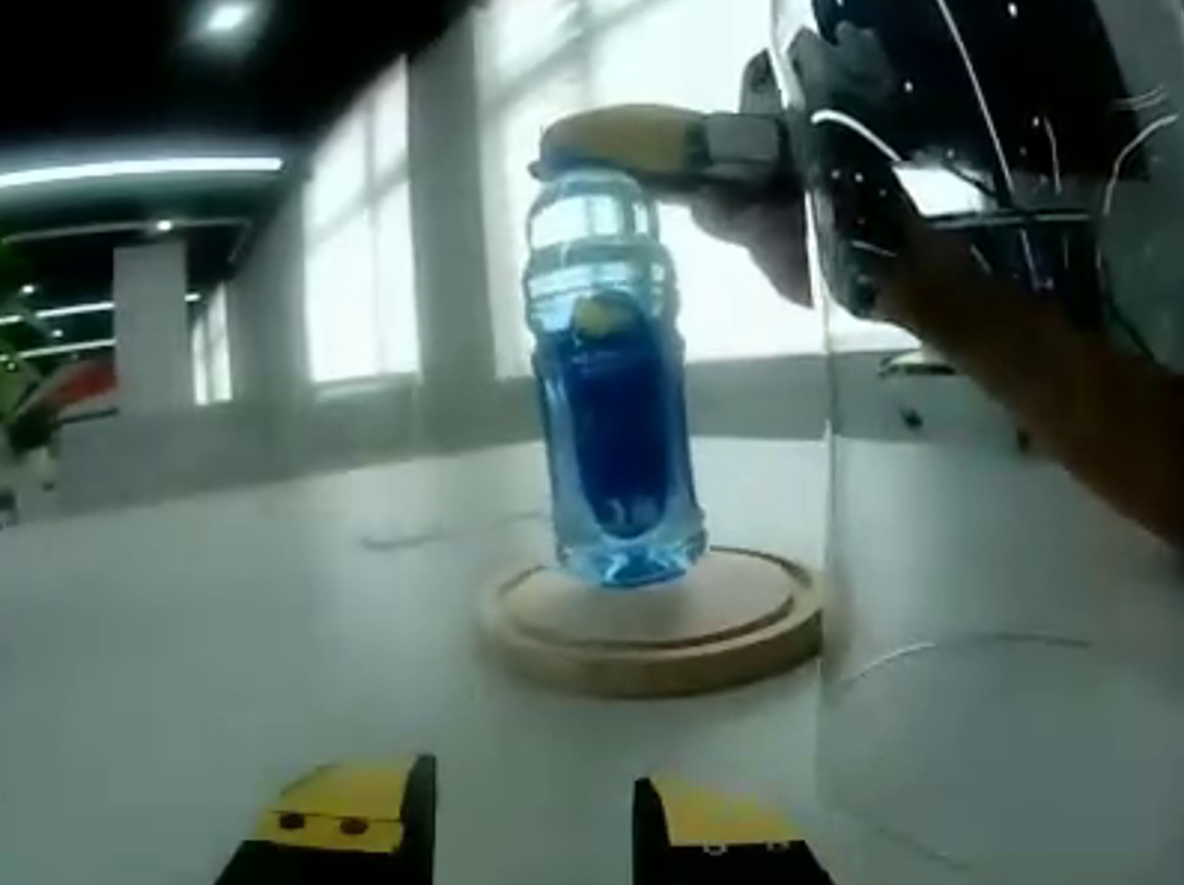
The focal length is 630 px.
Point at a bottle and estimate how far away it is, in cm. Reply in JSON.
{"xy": [597, 278], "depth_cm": 24.7}
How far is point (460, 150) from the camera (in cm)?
251.8
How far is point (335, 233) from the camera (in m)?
3.755
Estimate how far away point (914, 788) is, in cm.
14.9
